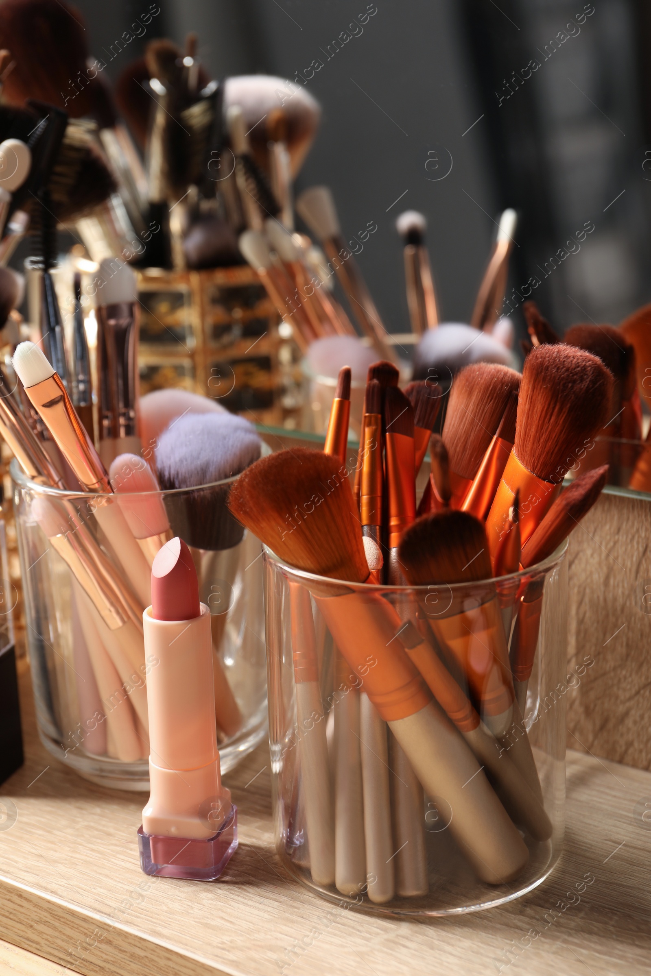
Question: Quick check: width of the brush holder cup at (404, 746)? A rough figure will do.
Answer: 8cm

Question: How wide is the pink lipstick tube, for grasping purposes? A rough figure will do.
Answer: 2cm

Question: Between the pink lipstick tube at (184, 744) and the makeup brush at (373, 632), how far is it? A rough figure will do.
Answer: 7cm

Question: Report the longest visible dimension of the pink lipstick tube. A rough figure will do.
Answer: 10cm

